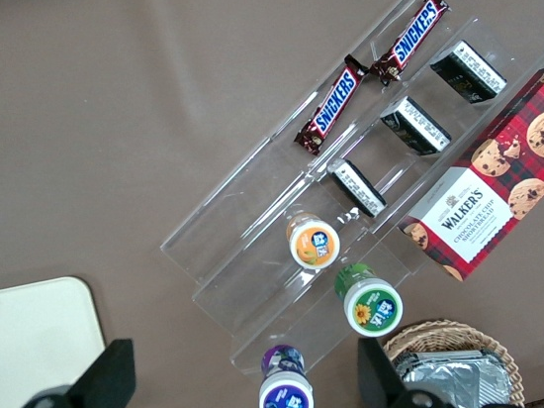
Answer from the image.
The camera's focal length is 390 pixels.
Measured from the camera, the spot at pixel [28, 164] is 55.7 cm away.
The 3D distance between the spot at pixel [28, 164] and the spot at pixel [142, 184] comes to 15.8 cm.
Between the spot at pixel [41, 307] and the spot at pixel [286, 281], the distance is 35.8 cm.
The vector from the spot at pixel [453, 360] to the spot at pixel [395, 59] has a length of 39.8 cm.
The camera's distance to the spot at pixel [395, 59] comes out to 49.9 cm.
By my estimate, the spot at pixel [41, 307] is 57.5 cm from the camera.
